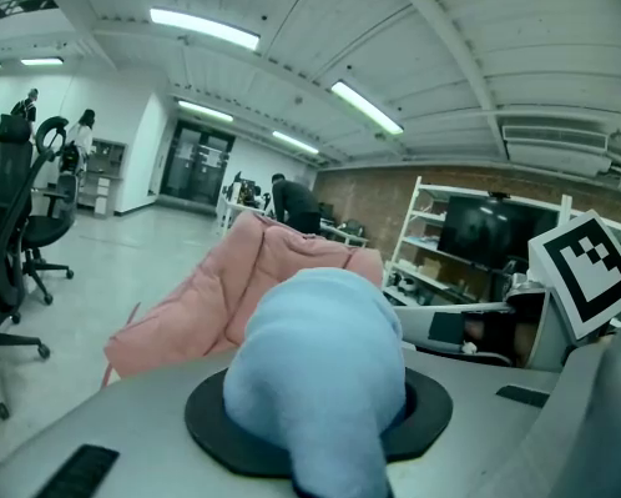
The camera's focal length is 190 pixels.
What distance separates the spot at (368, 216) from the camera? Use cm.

421.2 cm

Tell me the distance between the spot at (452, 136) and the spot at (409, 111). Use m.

0.863 m

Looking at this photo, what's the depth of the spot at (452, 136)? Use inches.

93.5 in

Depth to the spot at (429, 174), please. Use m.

3.039 m

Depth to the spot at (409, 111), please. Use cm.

226.7 cm

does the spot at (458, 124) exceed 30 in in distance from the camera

Yes

